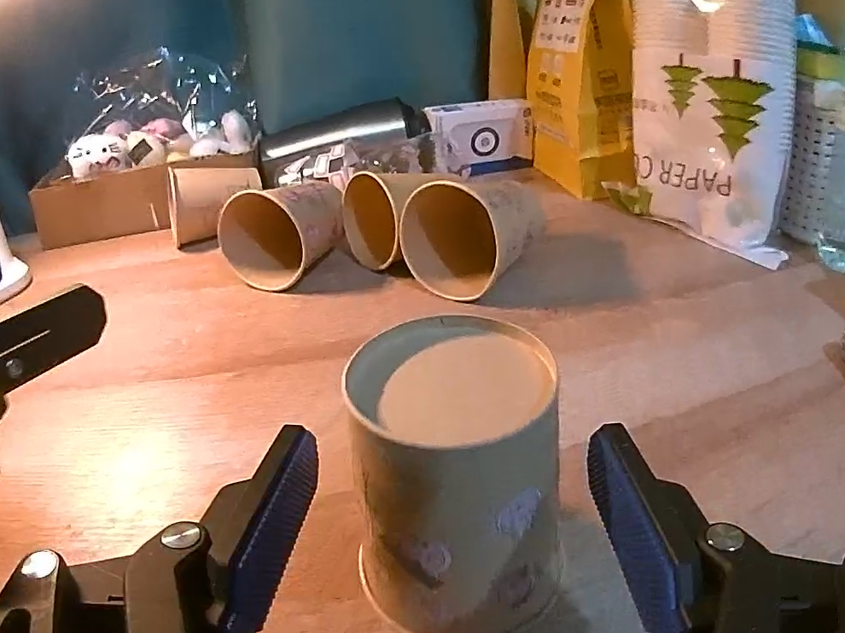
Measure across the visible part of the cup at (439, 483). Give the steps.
Physical size ≈ 4.6 cm
Edge pixels: (358, 492), (559, 470)
Size in pixels = √((559 − 358)² + (492 − 470)²) = 202 px
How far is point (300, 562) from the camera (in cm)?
15.4
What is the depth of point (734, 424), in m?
0.203
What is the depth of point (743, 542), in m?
0.070
